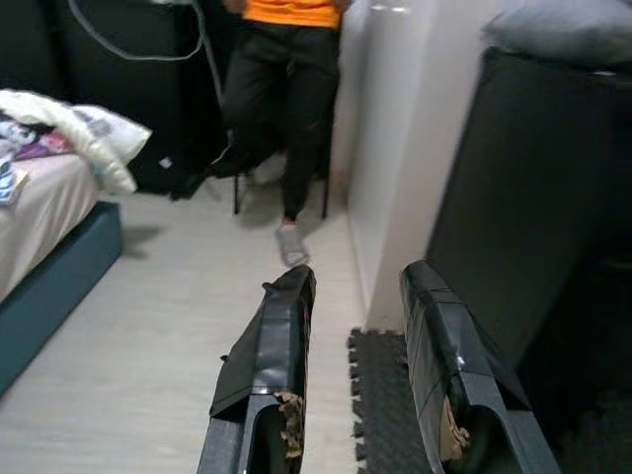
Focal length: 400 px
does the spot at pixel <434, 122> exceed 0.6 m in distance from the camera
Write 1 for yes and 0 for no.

1

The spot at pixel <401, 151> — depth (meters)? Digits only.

0.898

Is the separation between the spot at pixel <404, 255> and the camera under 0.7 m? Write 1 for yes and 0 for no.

0

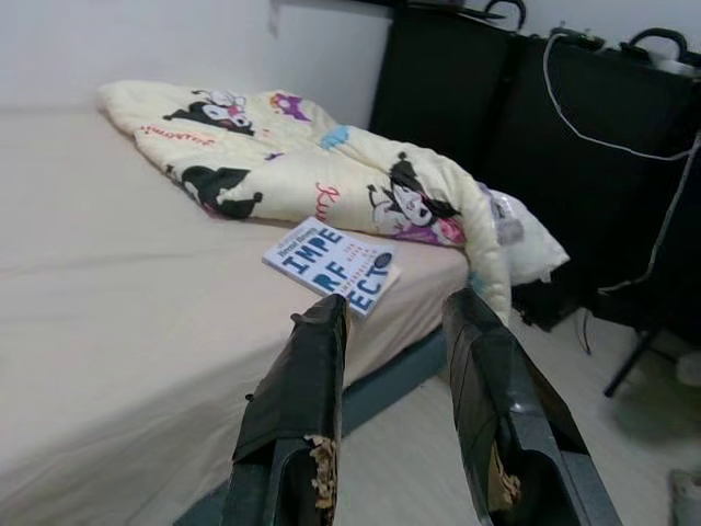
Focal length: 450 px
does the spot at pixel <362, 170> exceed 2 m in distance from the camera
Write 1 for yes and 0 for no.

0

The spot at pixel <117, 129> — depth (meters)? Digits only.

0.956

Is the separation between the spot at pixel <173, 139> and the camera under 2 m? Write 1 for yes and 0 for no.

1

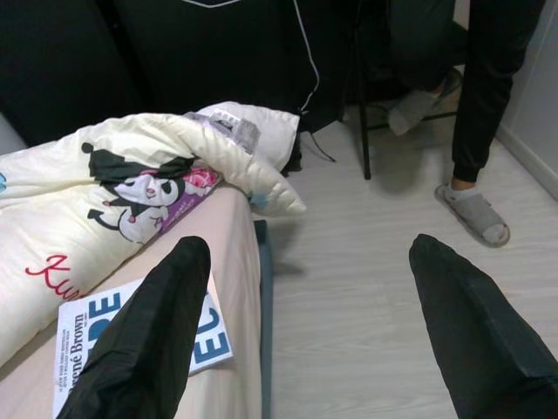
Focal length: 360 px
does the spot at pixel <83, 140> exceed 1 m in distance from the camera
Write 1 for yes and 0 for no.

0

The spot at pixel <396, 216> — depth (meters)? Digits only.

1.085

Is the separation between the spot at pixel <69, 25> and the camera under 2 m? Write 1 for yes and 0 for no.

1

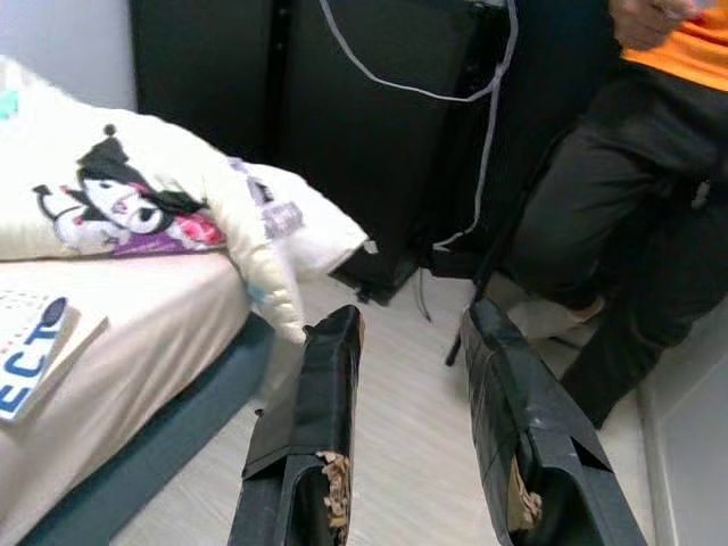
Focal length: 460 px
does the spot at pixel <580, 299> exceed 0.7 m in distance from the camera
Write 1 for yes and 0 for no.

1

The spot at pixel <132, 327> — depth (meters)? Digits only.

0.535

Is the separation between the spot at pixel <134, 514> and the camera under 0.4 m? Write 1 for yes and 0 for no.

0

